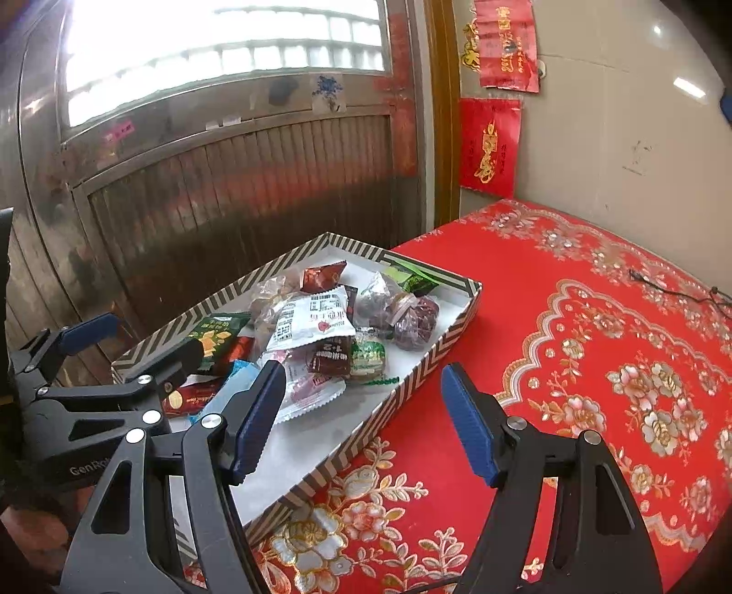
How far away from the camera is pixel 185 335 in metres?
0.265

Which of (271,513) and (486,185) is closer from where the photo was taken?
(271,513)

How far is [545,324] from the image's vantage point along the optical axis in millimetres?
254

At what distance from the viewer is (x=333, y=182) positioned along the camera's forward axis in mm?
521

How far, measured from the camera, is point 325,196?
20.54 inches

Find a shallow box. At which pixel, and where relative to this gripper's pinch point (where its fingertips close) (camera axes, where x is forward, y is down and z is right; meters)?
(457, 320), offset (0.096, -0.019, 0.078)

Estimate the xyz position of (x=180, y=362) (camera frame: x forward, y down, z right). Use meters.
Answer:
(0.115, 0.031, -0.089)

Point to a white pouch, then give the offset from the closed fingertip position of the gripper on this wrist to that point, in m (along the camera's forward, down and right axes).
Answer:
(314, 320), offset (0.069, -0.022, -0.035)

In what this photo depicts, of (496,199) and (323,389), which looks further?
(496,199)

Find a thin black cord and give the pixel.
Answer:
[678, 293]

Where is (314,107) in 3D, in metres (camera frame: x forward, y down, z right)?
(0.407, -0.336, -0.083)

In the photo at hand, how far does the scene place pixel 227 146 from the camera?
35.4 centimetres

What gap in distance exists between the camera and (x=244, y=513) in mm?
134

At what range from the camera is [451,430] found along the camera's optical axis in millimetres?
181

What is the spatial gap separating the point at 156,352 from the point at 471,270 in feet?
1.279

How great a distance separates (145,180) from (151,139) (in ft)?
0.197

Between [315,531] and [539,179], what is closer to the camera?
[315,531]

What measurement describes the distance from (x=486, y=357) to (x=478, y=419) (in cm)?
17.0

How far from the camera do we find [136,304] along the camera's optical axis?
1.123 ft

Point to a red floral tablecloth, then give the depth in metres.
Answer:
(595,364), 0.200 metres

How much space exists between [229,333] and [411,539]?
0.719ft
